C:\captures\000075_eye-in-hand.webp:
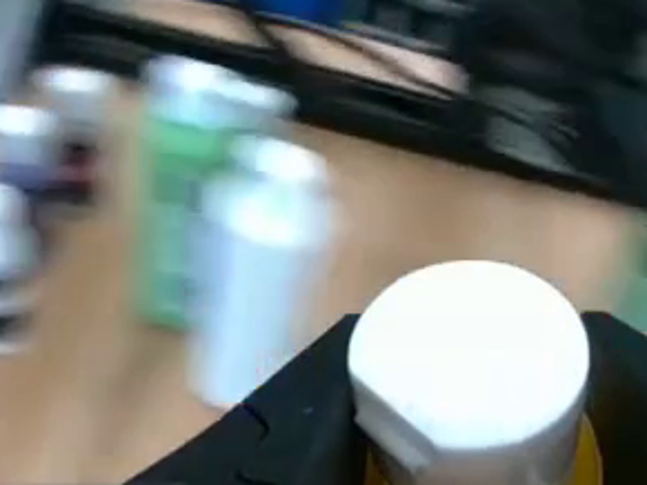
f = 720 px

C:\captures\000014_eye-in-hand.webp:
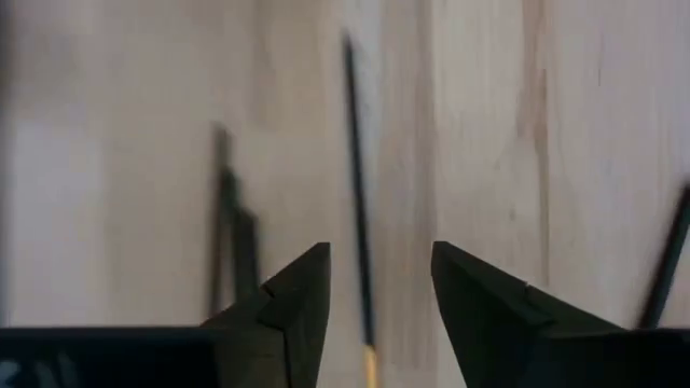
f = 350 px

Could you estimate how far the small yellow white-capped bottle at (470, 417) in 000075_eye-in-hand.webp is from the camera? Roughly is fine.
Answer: 0.08m
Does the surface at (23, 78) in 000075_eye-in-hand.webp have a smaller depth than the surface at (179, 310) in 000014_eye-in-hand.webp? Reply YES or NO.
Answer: NO
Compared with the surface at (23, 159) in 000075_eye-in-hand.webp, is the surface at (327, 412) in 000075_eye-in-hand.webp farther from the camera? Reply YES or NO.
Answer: NO
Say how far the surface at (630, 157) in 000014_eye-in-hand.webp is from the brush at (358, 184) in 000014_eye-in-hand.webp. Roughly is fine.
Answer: 0.11m
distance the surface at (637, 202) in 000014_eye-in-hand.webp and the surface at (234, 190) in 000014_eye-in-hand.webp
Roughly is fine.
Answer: 0.17m
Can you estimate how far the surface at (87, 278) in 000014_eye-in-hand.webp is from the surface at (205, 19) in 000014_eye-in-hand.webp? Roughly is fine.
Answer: 0.12m
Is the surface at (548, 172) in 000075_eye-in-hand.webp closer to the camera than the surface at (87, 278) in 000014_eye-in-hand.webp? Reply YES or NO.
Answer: NO
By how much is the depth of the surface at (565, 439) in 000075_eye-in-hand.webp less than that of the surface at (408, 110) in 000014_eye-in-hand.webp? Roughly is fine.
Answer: 0.07m
